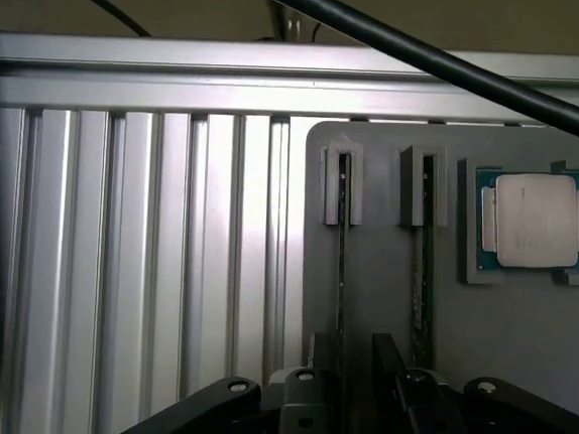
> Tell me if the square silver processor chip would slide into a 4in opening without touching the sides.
Yep.
